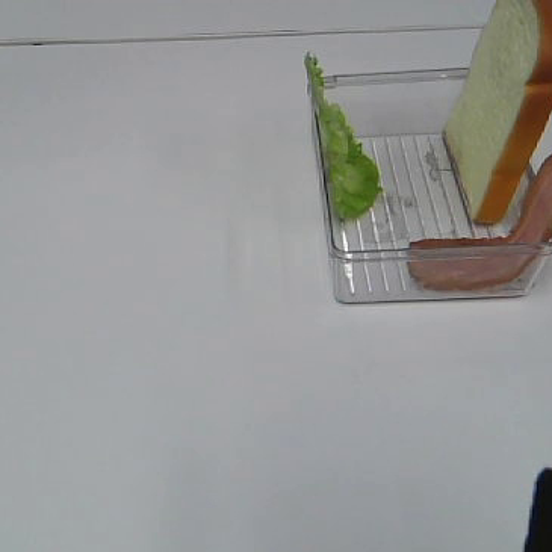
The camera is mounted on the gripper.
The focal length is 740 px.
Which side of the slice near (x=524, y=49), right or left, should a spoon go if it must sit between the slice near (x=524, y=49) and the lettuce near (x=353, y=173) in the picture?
left
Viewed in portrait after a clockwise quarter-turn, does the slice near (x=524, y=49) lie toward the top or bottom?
bottom
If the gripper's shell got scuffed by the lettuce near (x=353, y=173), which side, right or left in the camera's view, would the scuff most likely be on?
right
